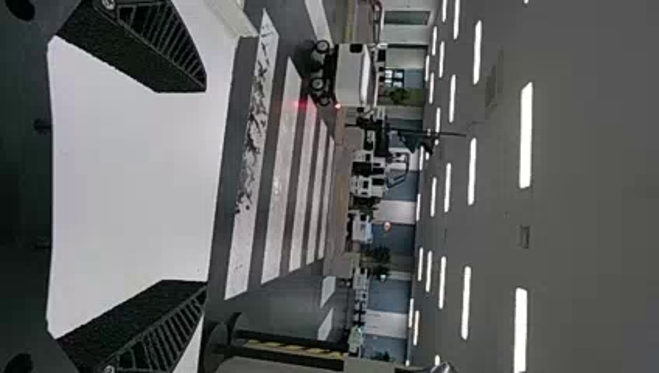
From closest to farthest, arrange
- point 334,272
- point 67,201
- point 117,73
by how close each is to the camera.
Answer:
point 67,201 < point 117,73 < point 334,272

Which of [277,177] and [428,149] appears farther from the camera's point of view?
[428,149]

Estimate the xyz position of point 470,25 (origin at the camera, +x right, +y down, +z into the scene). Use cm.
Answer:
(304.5, -359.2, 754.7)

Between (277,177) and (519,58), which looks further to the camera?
(519,58)

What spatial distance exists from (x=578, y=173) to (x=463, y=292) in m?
3.848

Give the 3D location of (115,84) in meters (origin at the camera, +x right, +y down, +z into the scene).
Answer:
(-0.253, -0.116, 0.386)

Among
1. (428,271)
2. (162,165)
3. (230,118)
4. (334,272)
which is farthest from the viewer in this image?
(428,271)

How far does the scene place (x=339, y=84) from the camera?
4273 millimetres

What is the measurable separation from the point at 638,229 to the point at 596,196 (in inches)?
19.58

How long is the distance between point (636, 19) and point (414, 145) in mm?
4273

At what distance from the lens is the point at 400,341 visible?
12.698 meters

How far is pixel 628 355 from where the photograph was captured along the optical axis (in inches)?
85.32

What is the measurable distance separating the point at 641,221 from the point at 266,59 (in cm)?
292.4

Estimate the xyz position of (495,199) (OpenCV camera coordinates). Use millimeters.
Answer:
(2375, 218, 4988)

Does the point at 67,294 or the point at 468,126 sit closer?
the point at 67,294

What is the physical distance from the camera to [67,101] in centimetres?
32.9

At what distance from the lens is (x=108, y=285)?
1.292ft

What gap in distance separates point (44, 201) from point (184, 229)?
0.475 m

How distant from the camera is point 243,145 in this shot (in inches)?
98.27

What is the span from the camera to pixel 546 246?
3.333 meters

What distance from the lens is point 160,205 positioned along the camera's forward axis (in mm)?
478

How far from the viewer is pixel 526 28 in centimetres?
437.2

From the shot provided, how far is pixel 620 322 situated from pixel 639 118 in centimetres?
137.7
